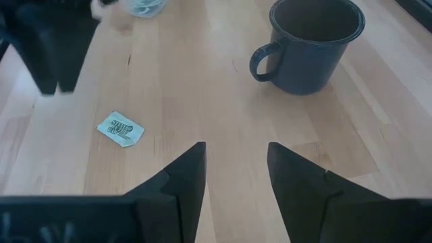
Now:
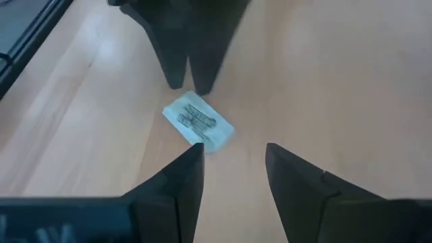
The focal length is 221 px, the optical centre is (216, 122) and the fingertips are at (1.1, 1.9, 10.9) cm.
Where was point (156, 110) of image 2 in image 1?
[92, 128]
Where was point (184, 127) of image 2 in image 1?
[112, 134]
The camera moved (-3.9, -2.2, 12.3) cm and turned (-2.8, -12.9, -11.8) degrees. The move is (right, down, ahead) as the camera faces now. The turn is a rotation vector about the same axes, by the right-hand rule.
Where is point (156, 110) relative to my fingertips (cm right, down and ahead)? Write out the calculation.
Same point in image 1: (92, 128)
Lens distortion: small
With the camera's turn undone = (92, 128) rotated by (2.8, 12.9, 11.8) degrees = (153, 99)
Shift in y = 99 - 110 = -11 px
Pixels from centre = 99 - 122 = -23 px
Depth = (focal length · move down - pixels from centre · move ahead) / shift = (221 · (-2.2) - (-23) · 12.3) / (-11) = (-486.2 - (-282.9)) / (-11) = -203.3 / (-11) = 18.5 cm
Right of the camera = (x - centre x) · depth / focal length = (156 - 216) · 18.5 / 221 = -5.0 cm
Down from the camera = (y - centre y) · depth / focal length = (110 - 122) · 18.5 / 221 = -1.0 cm
Offset = (right, down, depth) - fingertips = (-5.0, -1.0, 18.5) - (1.1, 1.9, 10.9) = (-6.1, -2.9, 7.6) cm
If I closed now, would that point be between the fingertips? no
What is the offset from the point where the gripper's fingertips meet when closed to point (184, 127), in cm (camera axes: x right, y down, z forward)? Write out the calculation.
Same point in image 1: (112, 134)
Lens distortion: small
With the camera's turn undone = (112, 134) rotated by (2.8, 12.9, 11.8) degrees = (168, 108)
Shift in y = 108 - 127 = -19 px
Pixels from centre = 108 - 122 = -14 px
Depth = (focal length · move down - pixels from centre · move ahead) / shift = (221 · (-2.2) - (-14) · 12.3) / (-19) = (-486.2 - (-172.2)) / (-19) = -314 / (-19) = 16.5 cm
Right of the camera = (x - centre x) · depth / focal length = (184 - 216) · 16.5 / 221 = -2.4 cm
Down from the camera = (y - centre y) · depth / focal length = (127 - 122) · 16.5 / 221 = 0.4 cm
Offset = (right, down, depth) - fingertips = (-2.4, 0.4, 16.5) - (1.1, 1.9, 10.9) = (-3.5, -1.5, 5.6) cm
If I closed now, would that point be between the fingertips? no
